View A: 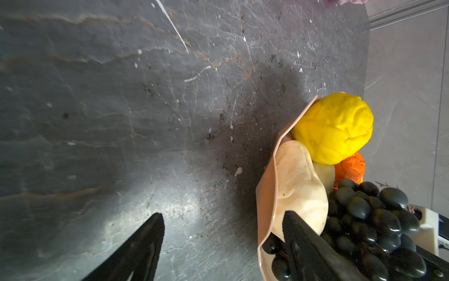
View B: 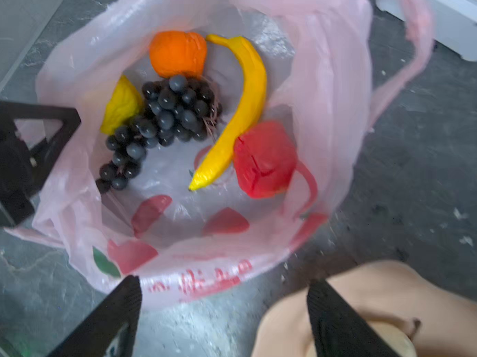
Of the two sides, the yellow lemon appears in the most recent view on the left.
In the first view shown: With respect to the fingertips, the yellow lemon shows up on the right side of the frame.
